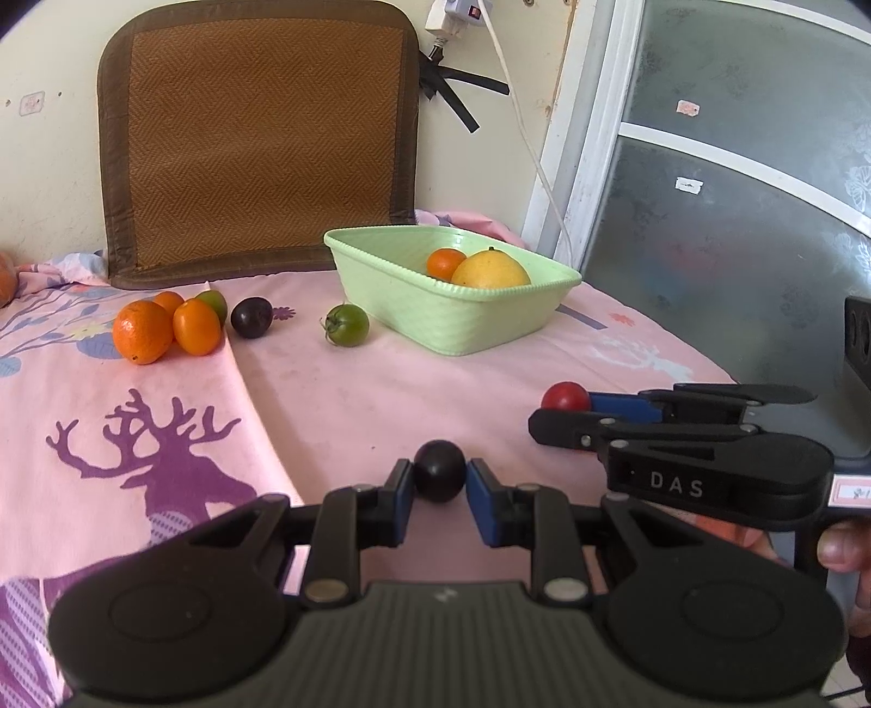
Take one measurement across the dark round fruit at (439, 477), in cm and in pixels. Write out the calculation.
Physical size ≈ 2.6 cm
Edge pixels: (439, 439), (439, 504)
Size in the image = 504 − 439 = 65 px
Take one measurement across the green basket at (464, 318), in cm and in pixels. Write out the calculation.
Physical size ≈ 18.6 cm
Edge pixels: (330, 249), (545, 323)
Size in the image = √((545 − 330)² + (323 − 249)²) = 227 px
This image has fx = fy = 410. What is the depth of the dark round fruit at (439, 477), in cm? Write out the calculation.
Depth = focal length × physical size ÷ size in the image = 410 × 2.6 ÷ 65 = 16.4 cm
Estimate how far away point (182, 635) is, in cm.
4.1
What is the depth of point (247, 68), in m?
0.308
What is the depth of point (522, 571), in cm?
14.4
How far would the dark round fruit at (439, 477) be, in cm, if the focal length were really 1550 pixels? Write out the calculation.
Depth = focal length × physical size ÷ size in the image = 1550 × 2.6 ÷ 65 = 62.0 cm
